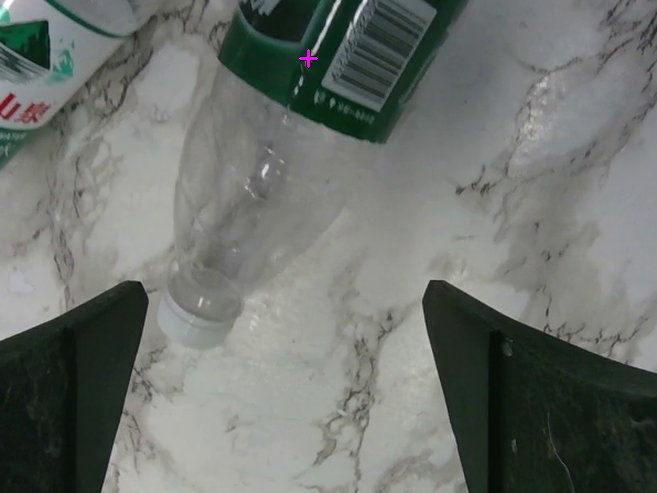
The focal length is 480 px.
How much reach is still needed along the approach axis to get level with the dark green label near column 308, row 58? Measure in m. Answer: Roughly 0.039 metres.
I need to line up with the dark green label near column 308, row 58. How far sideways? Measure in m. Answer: Right by 0.009 metres.
